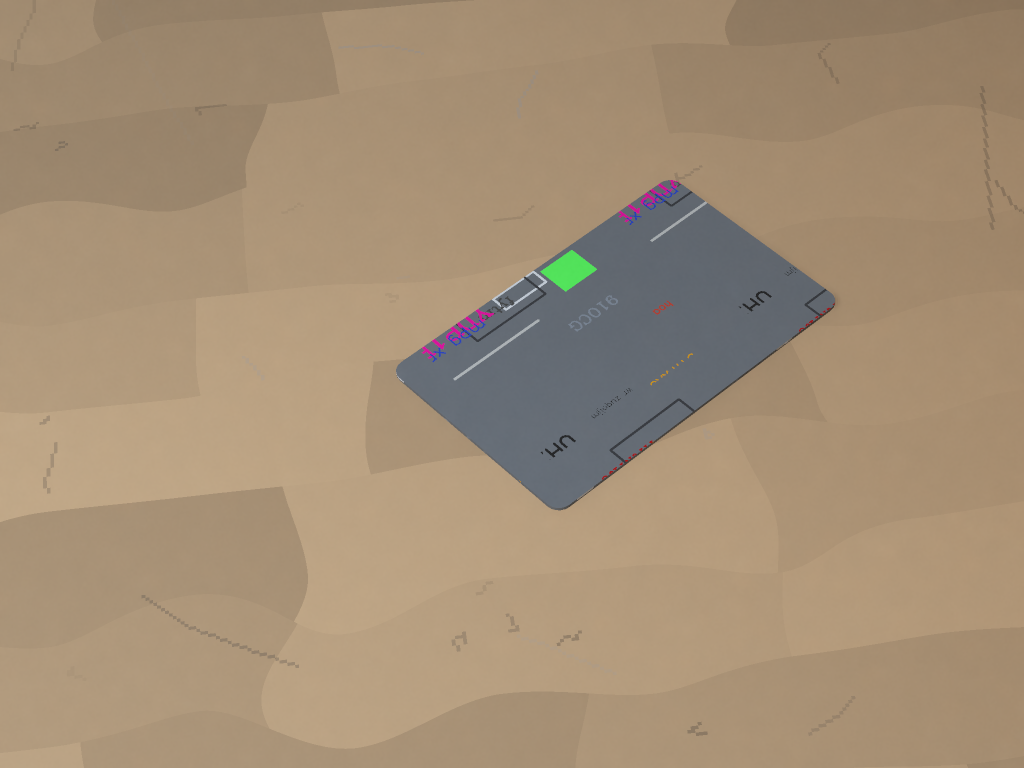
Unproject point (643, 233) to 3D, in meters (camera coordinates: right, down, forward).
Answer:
(0.030, -0.034, 0.557)

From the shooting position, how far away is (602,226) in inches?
22.00

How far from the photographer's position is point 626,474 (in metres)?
0.51

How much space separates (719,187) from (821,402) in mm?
68

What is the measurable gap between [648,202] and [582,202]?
1.5 cm

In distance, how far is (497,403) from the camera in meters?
0.53

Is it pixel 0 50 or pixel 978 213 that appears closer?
pixel 978 213

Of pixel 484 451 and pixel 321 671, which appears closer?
pixel 321 671

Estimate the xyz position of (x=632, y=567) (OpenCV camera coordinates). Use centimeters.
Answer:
(2.5, 3.7, 49.8)

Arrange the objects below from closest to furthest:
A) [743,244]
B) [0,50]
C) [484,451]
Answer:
[484,451] < [743,244] < [0,50]

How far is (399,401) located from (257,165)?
3.21 inches

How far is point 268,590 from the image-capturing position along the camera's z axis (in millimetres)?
497

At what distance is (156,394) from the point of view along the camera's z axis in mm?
531

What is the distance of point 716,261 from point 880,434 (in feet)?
0.20

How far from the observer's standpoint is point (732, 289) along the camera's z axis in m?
0.55

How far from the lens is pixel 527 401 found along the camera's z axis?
52.6cm

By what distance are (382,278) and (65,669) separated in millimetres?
120

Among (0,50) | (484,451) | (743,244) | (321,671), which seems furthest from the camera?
(0,50)

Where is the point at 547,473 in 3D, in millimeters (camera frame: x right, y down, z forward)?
(7, 19, 513)

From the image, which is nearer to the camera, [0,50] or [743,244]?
[743,244]

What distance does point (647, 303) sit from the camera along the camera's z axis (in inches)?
21.39

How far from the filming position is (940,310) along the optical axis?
541mm

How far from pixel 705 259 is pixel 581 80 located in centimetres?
6.7
